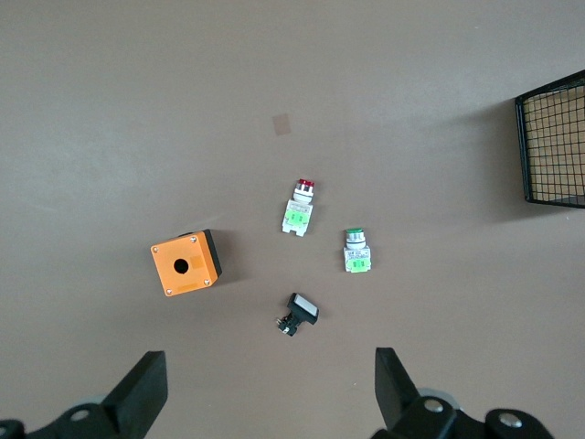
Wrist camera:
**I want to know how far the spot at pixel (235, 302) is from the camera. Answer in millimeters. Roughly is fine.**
573 millimetres

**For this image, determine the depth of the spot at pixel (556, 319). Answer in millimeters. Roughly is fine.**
554 millimetres

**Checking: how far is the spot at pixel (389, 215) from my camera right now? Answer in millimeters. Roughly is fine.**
542 millimetres

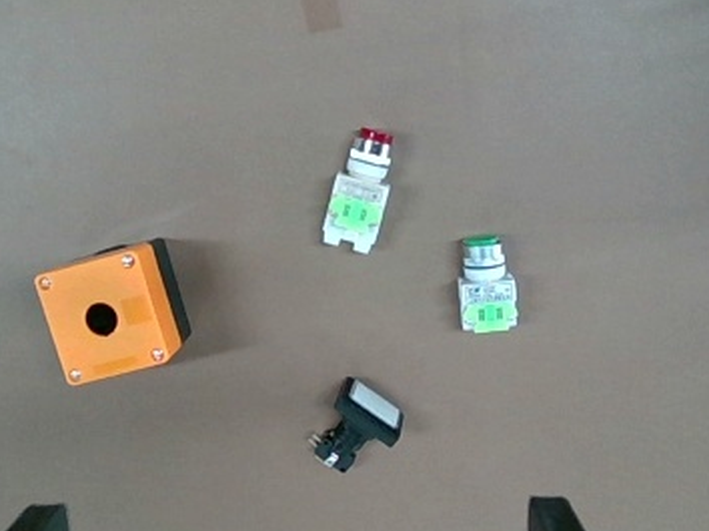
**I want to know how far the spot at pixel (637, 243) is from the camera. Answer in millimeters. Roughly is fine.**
544 millimetres

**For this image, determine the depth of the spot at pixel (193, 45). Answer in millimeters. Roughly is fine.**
529 millimetres

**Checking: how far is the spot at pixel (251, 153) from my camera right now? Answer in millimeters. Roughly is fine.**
542 millimetres

